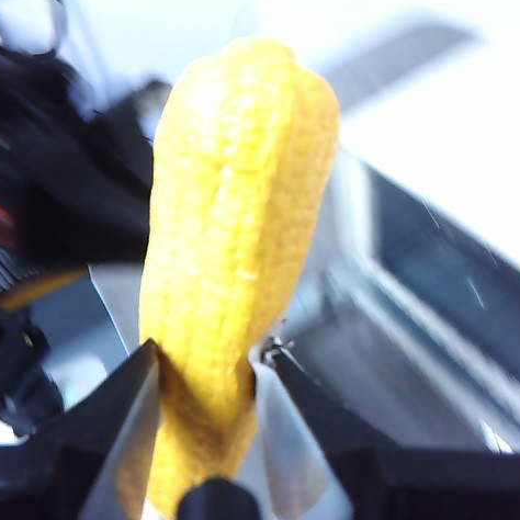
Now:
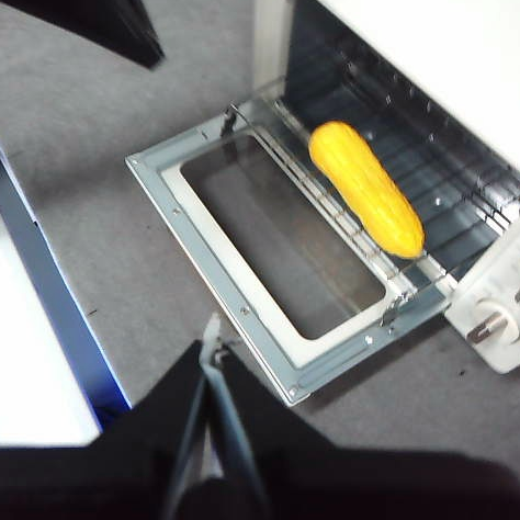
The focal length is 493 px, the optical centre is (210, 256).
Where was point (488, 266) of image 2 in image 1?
out of view
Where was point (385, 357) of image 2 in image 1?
out of view
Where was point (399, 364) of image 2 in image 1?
out of view
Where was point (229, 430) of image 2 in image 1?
on the gripper
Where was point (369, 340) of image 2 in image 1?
out of view
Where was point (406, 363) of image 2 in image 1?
out of view
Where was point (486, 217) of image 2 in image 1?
out of view
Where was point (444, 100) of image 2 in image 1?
out of view
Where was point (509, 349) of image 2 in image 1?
out of view
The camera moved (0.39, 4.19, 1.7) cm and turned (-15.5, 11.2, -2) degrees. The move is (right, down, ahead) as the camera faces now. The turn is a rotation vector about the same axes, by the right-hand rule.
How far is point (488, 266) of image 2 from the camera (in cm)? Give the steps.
In image 1: out of view, so can't triangulate
Estimated depth ~ 34.5 cm
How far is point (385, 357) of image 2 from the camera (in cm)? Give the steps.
In image 1: out of view, so can't triangulate
Estimated depth ~ 43.7 cm
